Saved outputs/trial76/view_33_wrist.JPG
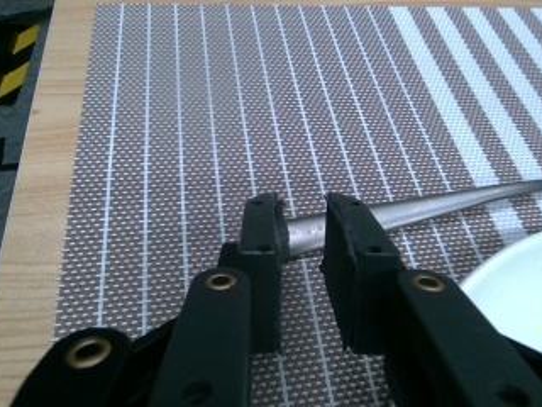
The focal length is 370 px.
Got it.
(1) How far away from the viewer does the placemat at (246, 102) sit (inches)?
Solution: 6.2
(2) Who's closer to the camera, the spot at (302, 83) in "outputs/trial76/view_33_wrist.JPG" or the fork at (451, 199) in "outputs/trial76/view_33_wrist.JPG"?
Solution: fork at (451, 199) in "outputs/trial76/view_33_wrist.JPG"
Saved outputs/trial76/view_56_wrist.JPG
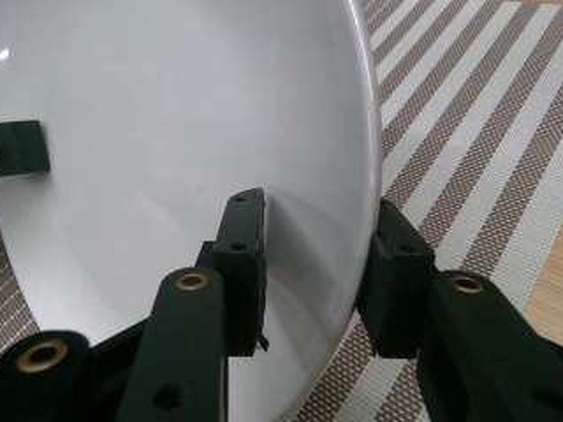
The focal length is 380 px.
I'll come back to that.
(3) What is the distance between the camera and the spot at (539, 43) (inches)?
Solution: 9.0
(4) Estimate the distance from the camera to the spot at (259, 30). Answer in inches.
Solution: 3.6
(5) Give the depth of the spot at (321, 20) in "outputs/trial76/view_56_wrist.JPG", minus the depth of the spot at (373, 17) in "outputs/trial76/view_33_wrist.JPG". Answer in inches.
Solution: -4.6
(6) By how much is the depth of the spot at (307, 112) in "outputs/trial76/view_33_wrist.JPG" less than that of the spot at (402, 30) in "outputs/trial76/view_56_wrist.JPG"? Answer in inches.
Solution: 4.5
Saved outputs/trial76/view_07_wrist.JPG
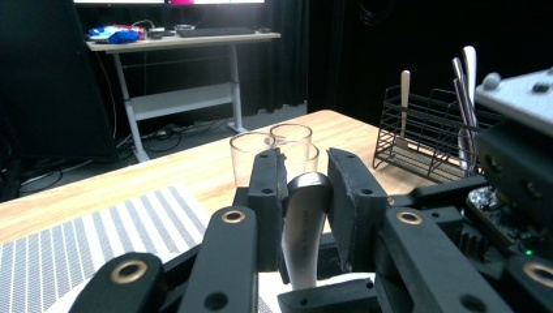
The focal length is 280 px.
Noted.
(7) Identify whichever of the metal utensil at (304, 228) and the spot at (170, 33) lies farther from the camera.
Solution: spot at (170, 33)
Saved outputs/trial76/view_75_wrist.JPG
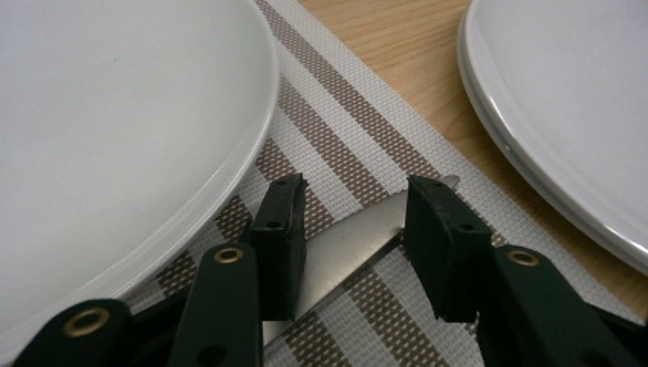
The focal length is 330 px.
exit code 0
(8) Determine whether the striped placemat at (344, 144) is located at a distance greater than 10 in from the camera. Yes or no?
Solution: no
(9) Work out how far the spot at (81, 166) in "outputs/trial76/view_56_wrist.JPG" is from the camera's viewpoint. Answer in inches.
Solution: 6.7
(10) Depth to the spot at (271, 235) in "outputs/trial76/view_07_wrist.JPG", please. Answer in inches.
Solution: 3.1
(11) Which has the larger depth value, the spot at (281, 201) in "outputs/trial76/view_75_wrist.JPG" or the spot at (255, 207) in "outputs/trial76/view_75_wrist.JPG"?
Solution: spot at (255, 207) in "outputs/trial76/view_75_wrist.JPG"
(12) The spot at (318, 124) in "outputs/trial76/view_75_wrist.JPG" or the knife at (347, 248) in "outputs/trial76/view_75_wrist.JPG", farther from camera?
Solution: spot at (318, 124) in "outputs/trial76/view_75_wrist.JPG"
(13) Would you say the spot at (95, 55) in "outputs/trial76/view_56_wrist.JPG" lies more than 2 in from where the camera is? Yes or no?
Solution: yes
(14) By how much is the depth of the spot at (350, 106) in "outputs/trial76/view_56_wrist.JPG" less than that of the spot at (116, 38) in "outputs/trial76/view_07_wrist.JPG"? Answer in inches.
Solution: 45.1
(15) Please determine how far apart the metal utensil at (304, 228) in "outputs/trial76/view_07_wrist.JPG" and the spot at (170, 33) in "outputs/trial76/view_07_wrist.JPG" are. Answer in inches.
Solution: 67.3
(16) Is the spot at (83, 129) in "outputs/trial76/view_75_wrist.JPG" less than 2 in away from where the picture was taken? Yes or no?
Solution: no
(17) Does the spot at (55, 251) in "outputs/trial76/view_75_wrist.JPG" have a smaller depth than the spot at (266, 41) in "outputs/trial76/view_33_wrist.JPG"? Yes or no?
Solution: yes
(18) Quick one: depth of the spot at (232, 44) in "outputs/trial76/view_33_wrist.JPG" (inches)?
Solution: 6.8
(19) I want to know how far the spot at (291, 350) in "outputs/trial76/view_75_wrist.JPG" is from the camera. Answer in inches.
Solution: 3.5
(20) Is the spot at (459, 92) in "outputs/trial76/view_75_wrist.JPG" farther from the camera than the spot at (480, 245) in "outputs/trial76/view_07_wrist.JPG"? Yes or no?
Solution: yes
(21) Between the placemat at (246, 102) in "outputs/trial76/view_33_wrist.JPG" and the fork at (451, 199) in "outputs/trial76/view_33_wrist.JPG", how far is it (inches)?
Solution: 3.6
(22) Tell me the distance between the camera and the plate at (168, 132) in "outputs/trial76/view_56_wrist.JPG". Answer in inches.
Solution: 5.1
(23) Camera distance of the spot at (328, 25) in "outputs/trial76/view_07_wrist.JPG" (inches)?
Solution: 57.1
